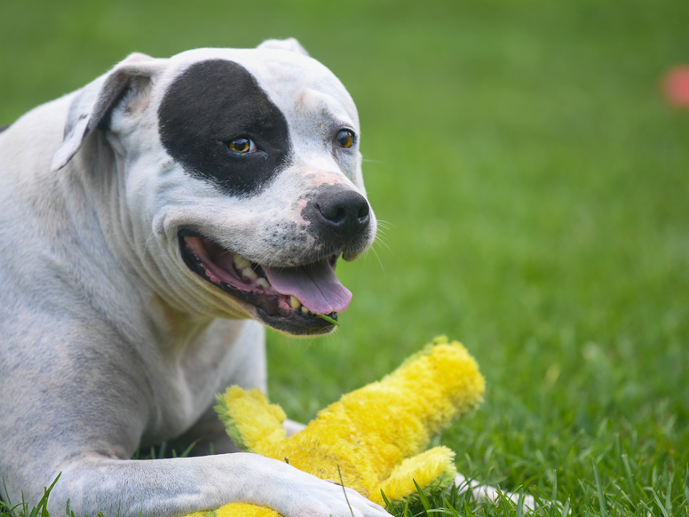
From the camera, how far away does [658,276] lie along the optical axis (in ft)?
18.1

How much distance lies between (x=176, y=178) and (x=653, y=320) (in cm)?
346

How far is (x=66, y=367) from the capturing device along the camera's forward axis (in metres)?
2.45

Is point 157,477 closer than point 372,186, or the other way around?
point 157,477

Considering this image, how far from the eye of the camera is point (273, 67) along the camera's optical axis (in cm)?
264

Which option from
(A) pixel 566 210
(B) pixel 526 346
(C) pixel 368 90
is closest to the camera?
(B) pixel 526 346

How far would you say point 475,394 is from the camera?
2.69m

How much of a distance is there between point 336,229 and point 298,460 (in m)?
0.72

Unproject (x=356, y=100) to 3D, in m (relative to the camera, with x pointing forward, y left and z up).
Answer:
(10.48, -0.16, 2.17)

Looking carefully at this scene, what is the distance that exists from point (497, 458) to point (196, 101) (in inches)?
71.4

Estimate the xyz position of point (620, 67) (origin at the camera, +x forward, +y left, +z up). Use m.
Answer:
(13.05, -4.68, 3.23)

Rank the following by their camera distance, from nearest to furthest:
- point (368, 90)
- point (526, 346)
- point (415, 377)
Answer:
1. point (415, 377)
2. point (526, 346)
3. point (368, 90)

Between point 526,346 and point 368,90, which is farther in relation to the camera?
point 368,90

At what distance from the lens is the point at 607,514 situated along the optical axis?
8.00ft

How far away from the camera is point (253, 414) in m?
2.50

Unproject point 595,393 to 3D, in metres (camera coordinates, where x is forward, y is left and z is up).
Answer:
(3.87, -1.26, -0.68)

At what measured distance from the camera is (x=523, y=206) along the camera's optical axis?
23.1ft

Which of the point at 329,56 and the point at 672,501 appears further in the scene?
the point at 329,56

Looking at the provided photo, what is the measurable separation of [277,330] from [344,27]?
40.8ft

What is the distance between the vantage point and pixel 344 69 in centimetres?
1211

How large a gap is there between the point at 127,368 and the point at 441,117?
8.27 metres

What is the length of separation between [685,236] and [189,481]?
17.9 feet

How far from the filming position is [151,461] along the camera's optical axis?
2.27m
